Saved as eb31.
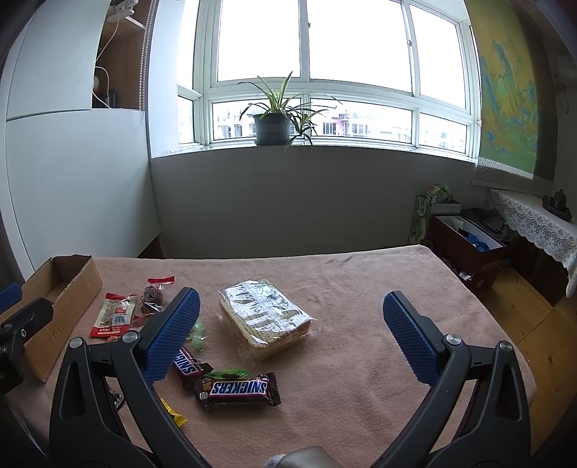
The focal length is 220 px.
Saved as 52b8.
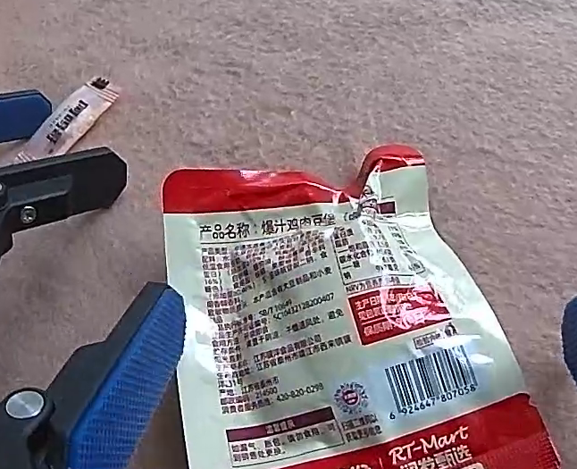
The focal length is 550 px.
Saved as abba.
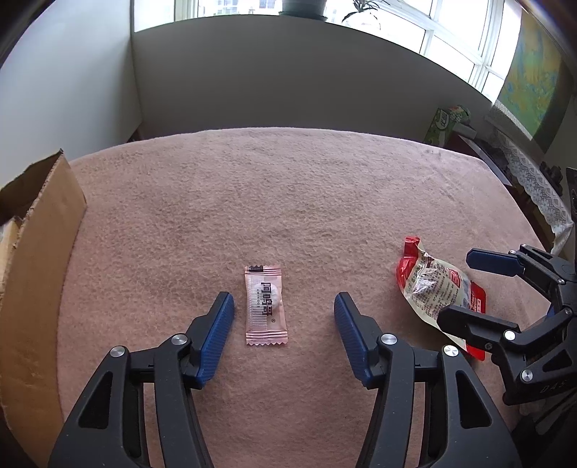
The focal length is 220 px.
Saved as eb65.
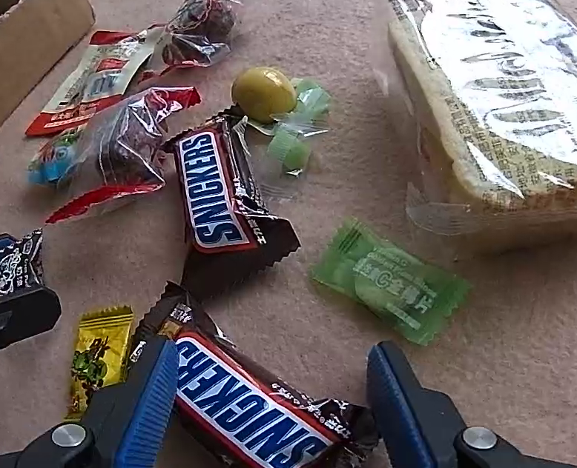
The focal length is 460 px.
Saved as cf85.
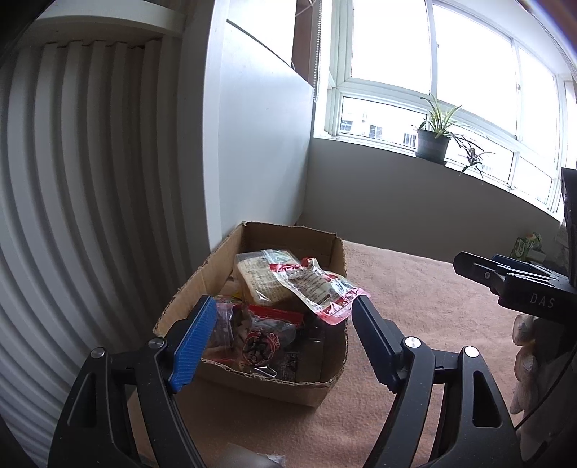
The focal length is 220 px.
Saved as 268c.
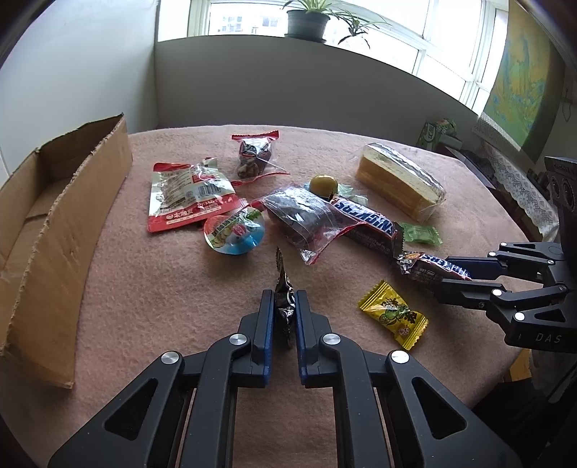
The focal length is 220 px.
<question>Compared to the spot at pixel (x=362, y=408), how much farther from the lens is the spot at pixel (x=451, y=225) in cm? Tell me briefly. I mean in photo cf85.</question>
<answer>Depth difference is 58.8 cm.</answer>
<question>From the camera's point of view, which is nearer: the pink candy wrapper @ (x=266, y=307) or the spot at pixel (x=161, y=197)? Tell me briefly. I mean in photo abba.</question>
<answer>The pink candy wrapper @ (x=266, y=307) is the nearer one.</answer>
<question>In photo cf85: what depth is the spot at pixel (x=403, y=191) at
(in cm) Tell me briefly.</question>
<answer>Approximately 77.1 cm.</answer>
